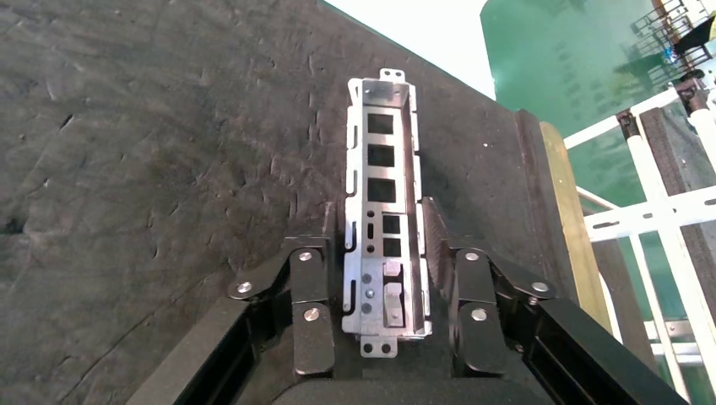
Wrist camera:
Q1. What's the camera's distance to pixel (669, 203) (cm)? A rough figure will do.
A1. approx. 35 cm

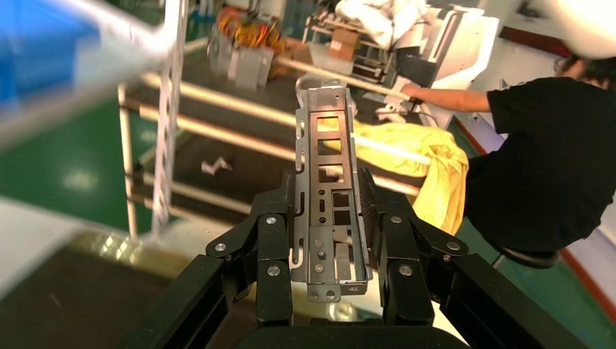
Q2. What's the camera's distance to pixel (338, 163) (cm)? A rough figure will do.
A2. approx. 17 cm

